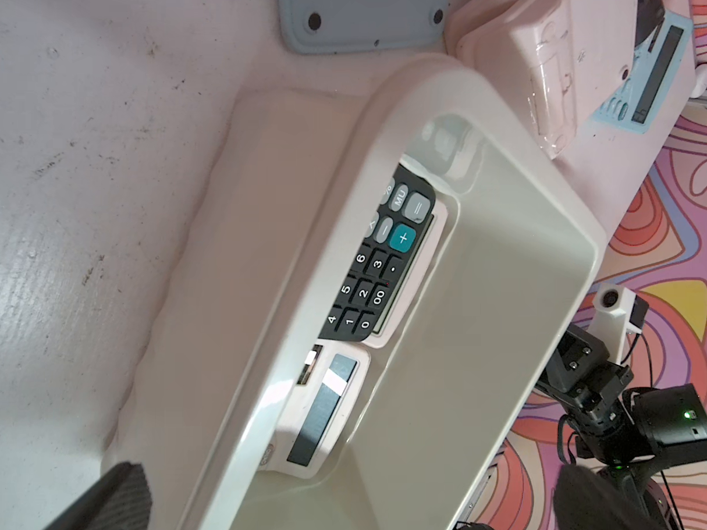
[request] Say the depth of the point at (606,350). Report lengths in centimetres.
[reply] 40.1 centimetres.
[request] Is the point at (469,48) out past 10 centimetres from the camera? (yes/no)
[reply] Yes.
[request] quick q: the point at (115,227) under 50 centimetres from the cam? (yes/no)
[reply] Yes.
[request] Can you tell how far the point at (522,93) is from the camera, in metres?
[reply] 0.273 metres.
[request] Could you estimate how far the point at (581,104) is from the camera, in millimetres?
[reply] 301 millimetres.
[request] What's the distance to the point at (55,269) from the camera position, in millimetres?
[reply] 198 millimetres.
